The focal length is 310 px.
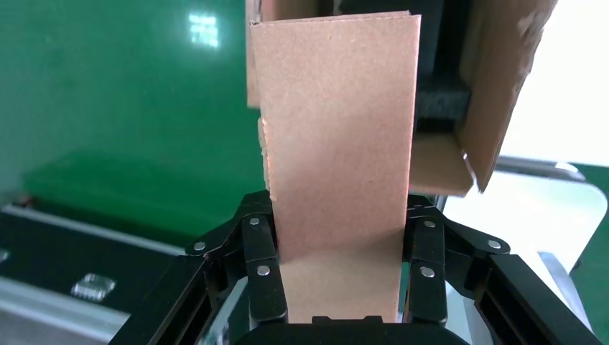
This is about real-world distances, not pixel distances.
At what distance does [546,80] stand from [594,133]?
107 mm

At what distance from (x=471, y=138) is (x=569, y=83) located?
14.3 cm

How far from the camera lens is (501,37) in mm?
361

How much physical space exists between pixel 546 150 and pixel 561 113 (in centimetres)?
5.7

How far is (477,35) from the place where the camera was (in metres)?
0.45

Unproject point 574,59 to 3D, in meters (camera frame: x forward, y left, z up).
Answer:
(0.408, -0.354, 0.154)

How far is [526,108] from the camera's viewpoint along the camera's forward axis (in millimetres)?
449

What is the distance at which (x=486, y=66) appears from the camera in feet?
1.32

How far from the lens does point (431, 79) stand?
0.51 meters

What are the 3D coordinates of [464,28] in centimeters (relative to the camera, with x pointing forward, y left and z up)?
(50.5, -25.9, 24.1)

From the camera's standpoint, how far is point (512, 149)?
0.48 meters

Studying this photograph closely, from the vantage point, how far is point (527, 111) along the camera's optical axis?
17.72 inches

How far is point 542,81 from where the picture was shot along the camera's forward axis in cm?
42.7

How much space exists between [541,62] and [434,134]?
0.559 ft
